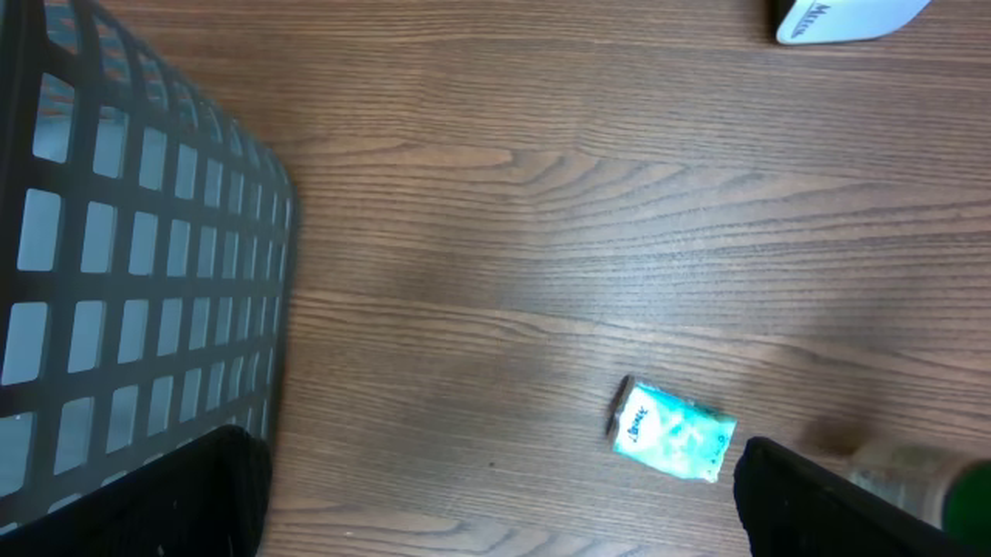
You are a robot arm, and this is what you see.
<question>If I wanted my jaws lined up with the green lid seen at (965,531), how far would I slide sideways, in inches? Return JSON. Count right as positive.</question>
<answer>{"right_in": 8.9}</answer>
<question>If I wanted my jaws lined up with the teal packet seen at (672,433), how far would I slide sideways, in inches? Return JSON. Positive means right.</question>
<answer>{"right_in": 4.7}</answer>
<question>In the gripper's camera frame: up or down to point at the green lid seen at (965,531)? Return JSON.</question>
<answer>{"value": "down"}</answer>
<question>please estimate depth for the teal packet seen at (672,433)
I need it in inches. Return JSON.</question>
<answer>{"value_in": 13.5}</answer>
